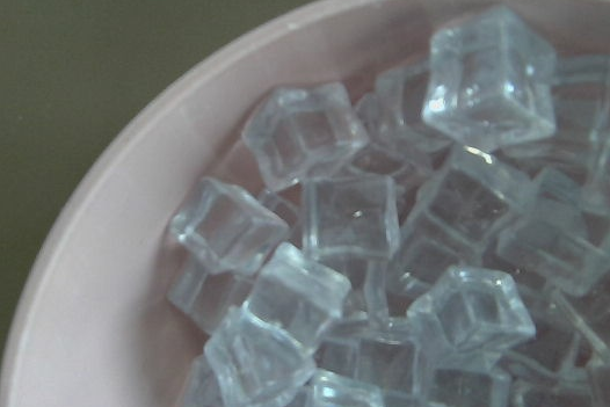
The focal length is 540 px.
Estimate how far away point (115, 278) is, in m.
0.138
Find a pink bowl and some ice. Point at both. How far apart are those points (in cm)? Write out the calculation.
Pink bowl: pixel (99, 356), depth ≈ 14.0 cm
Ice: pixel (487, 100), depth ≈ 11.4 cm
Difference across the image ≈ 11.2 cm
Depth difference = 14.0 − 11.4 = 2.6 cm
Straight-line distance = √(difference across the image² + depth difference²) = √(11.2² + 2.6²) = 11.5 cm
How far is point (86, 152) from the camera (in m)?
0.207
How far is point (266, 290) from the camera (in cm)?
14.8
